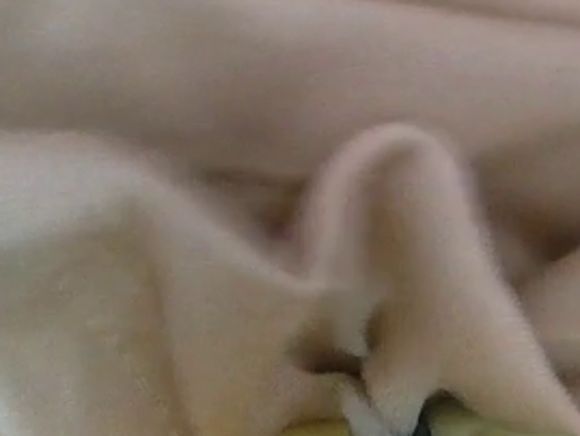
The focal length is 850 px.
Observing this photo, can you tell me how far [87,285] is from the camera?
3.47 inches

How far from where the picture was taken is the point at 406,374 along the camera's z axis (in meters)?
0.09

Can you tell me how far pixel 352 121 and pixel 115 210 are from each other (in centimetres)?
2.5

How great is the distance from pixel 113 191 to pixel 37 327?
1.7 centimetres

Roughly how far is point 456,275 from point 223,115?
0.093ft

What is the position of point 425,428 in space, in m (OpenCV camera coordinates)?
(0.014, 0.021, 0.087)

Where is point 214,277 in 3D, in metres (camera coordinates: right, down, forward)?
(-0.007, 0.006, 0.086)

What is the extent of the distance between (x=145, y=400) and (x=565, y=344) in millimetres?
45

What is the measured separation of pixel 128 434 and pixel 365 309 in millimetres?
28

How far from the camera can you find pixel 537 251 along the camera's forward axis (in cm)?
9.6

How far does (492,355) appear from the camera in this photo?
0.09 metres

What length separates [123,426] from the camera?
9.2cm

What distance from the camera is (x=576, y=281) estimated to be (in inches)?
3.65

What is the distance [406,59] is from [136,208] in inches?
1.20

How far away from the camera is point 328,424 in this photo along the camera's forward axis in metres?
0.09

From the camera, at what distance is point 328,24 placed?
0.08 meters

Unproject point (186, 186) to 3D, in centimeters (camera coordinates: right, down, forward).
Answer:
(-1.0, -0.3, 8.7)

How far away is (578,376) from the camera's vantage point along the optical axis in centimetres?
9.3
